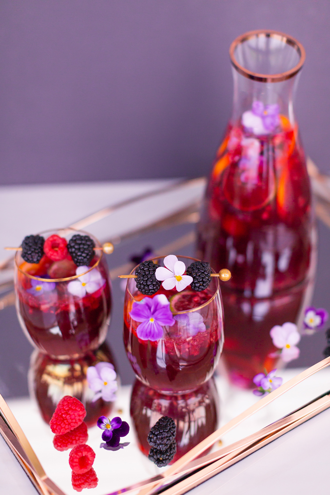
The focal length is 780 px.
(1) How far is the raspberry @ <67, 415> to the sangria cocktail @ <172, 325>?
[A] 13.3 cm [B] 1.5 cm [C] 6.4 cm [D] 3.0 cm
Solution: [A]
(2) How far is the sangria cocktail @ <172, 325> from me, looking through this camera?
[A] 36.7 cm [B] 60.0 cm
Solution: [B]
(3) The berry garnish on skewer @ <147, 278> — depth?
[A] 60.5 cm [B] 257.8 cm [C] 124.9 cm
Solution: [A]
